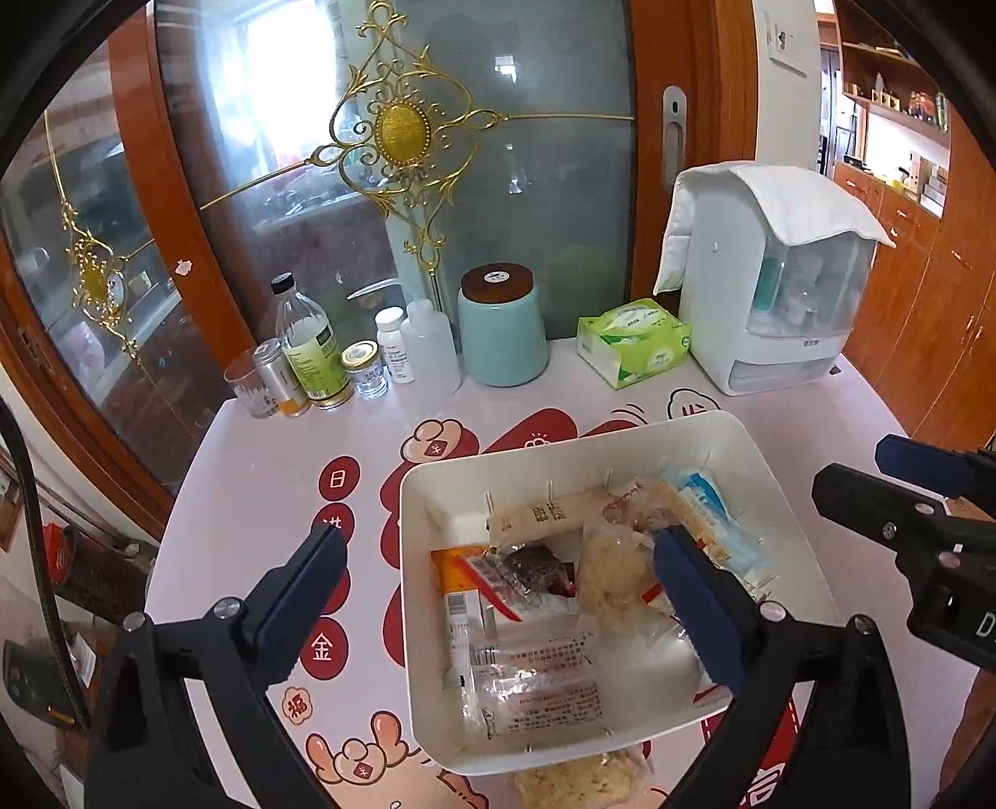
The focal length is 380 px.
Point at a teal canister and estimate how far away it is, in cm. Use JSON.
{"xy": [506, 352], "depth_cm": 46.2}
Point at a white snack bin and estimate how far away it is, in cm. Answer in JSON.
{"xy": [648, 692], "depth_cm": 23.4}
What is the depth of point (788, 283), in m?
0.339
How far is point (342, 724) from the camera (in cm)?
23.8
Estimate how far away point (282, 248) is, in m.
0.431
